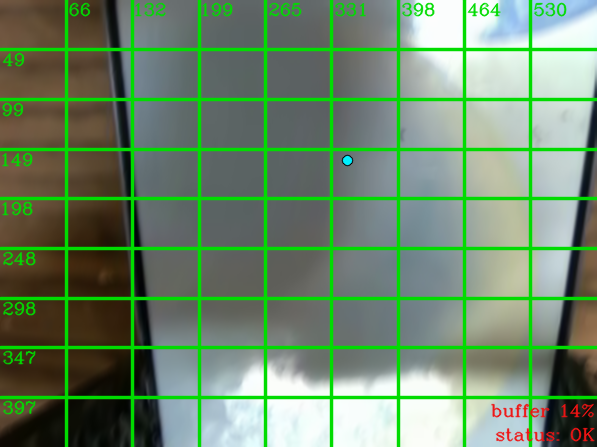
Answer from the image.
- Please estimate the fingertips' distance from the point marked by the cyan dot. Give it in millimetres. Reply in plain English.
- Looks like 43 mm.
